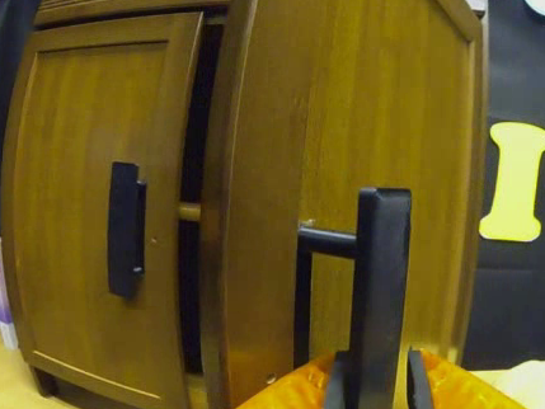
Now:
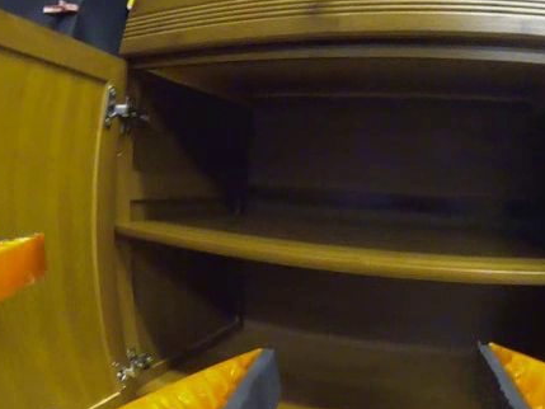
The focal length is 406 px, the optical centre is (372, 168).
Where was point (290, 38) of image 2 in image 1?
[173, 9]
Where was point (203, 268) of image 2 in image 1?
hidden
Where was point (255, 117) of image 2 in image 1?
hidden
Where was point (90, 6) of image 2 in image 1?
out of view
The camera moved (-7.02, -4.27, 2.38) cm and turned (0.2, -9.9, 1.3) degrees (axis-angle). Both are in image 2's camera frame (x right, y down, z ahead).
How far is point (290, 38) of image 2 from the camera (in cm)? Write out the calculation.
In image 1: (173, 9)
Lens distortion: too large to triangulate
Depth ≈ 38.1 cm
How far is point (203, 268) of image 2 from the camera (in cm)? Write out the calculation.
In image 1: hidden, so can't triangulate
Depth ≈ 64.5 cm
